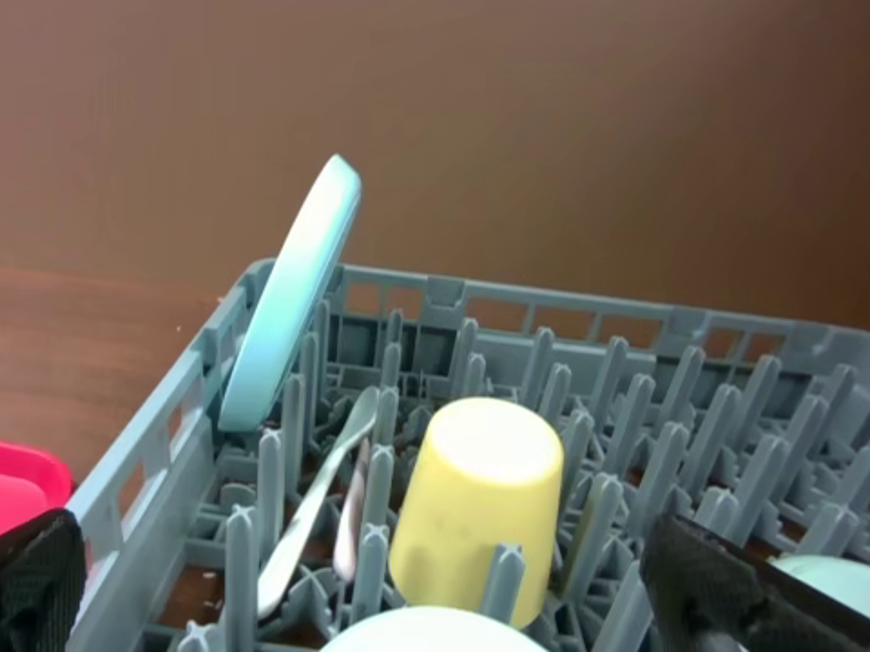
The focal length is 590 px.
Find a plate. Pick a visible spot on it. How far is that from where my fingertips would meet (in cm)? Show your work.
Where the fingertips would meet: at (362, 540), depth: about 9.5 cm
Plate: at (310, 250), depth: about 28.3 cm
Ahead = object depth - fingertip depth = 28.3 - 9.5 = 18.8 cm
Right of the fingertips: about -2.5 cm
Down from the fingertips: about -7.0 cm
Straight-line distance = sqrt(ahead^2 + right^2 + down^2) = sqrt(18.8^2 + (-2.5)^2 + (-7.0)^2) = 20.2 cm
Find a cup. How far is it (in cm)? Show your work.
Location: (481, 504)
Edges: (409, 491), (556, 524)
Size in the image = sqrt((556 - 409)^2 + (524 - 491)^2) = 151 px
Actual size: about 6.1 cm
Depth = focal length * actual size / size in the image = 590 * 6.1 / 151 = 23.8 cm
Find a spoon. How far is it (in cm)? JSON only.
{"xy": [274, 578], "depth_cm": 26.7}
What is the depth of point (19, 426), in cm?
40.3
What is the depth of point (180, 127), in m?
0.57
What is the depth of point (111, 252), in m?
0.63
